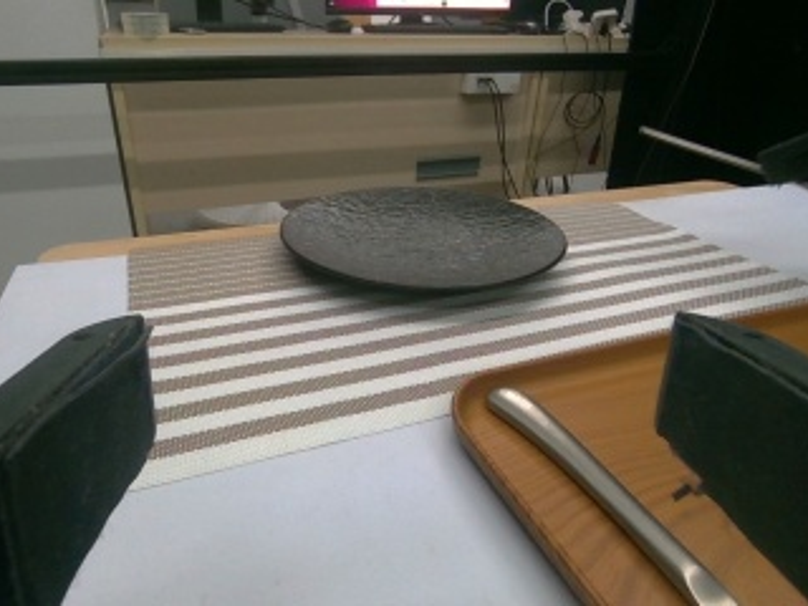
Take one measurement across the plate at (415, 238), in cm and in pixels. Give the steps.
Actual size ~ 20.1 cm
Edge pixels: (281, 238), (564, 238)
Apparent size = 564 - 281 = 283 px
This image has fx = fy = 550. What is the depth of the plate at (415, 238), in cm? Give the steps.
Depth = focal length * actual size / apparent size = 550 * 20.1 / 283 = 39.1 cm
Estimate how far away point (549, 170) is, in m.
1.759
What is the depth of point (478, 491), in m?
0.211
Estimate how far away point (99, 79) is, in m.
0.971
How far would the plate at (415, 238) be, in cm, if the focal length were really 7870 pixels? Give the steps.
Depth = focal length * actual size / apparent size = 7870 * 20.1 / 283 = 559.0 cm
